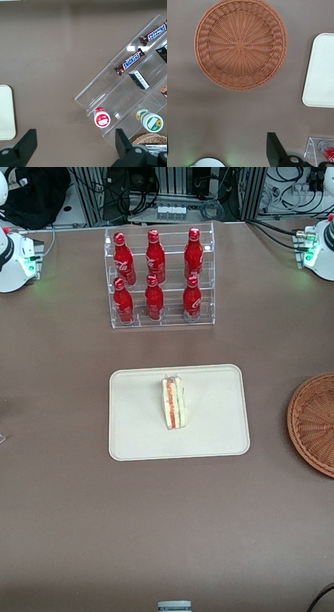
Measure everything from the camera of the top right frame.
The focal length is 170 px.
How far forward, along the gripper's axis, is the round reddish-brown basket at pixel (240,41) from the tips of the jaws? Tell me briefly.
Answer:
Something like 424 millimeters.
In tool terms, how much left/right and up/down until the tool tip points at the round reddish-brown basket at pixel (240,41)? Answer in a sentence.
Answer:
Shift 46 millimeters right and 114 millimeters up.
